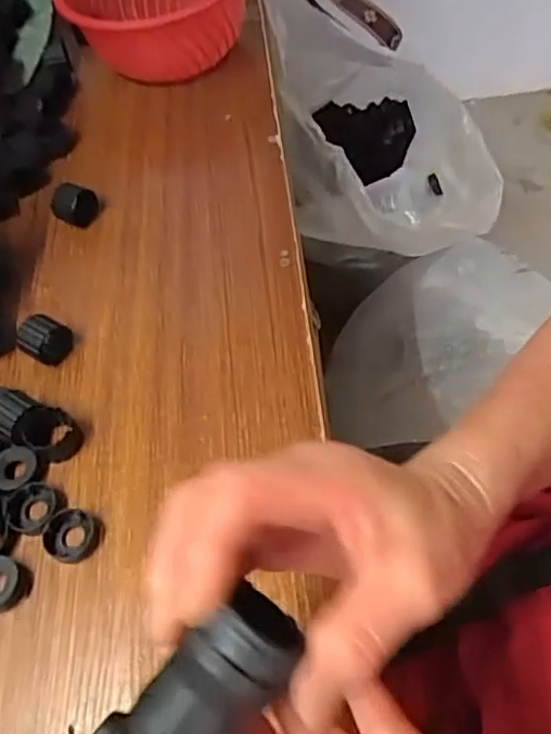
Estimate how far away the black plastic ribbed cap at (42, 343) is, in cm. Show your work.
Edge pixels: (18, 326), (71, 353)
True size ≈ 4.1 cm
Size in the image = √((71 − 18)² + (353 − 326)²) = 59 px
Focal length ≈ 660 px
Distance = focal length × true size ÷ size in the image = 660 × 4.1 ÷ 59 = 45.9 cm
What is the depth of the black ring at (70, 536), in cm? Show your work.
Edge pixels: (43, 533), (104, 533)
True size ≈ 3.6 cm
Size in the image = 104 − 43 = 61 px
Distance = focal length × true size ÷ size in the image = 660 × 3.6 ÷ 61 = 39.0 cm
